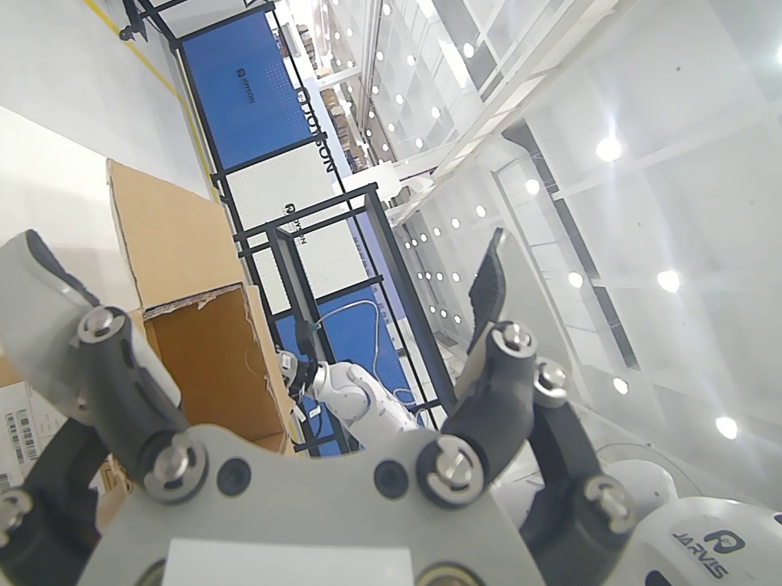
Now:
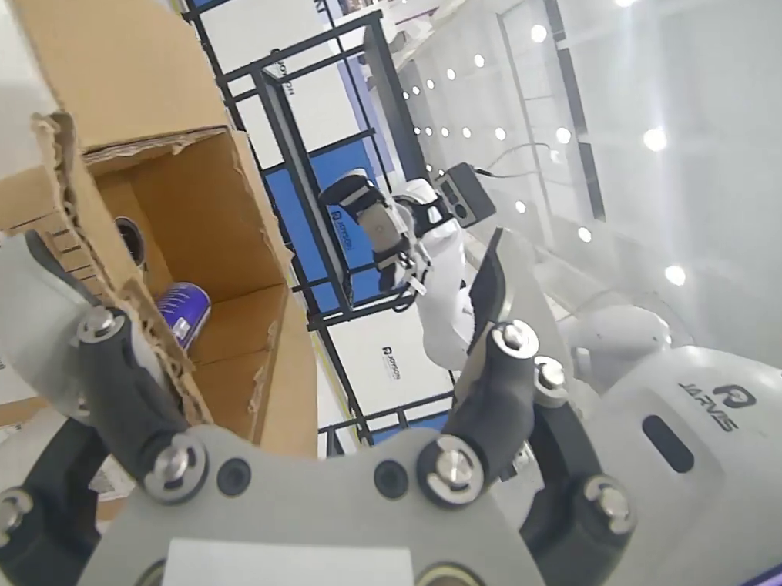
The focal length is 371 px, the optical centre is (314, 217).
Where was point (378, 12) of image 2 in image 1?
[375, 184]
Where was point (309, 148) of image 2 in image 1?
[317, 295]
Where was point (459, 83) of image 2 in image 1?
[464, 231]
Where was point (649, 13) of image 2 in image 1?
[635, 165]
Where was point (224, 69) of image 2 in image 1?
[244, 226]
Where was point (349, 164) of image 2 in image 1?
[358, 309]
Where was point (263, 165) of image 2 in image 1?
[273, 310]
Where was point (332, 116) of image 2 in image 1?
[340, 265]
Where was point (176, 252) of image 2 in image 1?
[186, 395]
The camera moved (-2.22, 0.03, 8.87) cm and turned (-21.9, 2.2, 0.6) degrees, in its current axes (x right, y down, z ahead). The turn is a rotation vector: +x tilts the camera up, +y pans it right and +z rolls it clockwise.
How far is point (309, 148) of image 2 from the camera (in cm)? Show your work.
Same point in image 1: (317, 295)
Lens distortion: small
With the camera's turn undone = (317, 295) rotated by (21.9, -2.2, -0.6) degrees = (303, 151)
Shift in x = 303 - 309 = -6 px, too small to triangulate
Depth by eye ≈ 323.1 cm
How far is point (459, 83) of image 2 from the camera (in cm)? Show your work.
Same point in image 1: (464, 231)
Lens distortion: small
With the camera's turn undone = (464, 231) rotated by (21.9, -2.2, -0.6) degrees = (456, 83)
Shift in x = 456 - 459 = -3 px, too small to triangulate
Depth by eye ≈ 598.1 cm
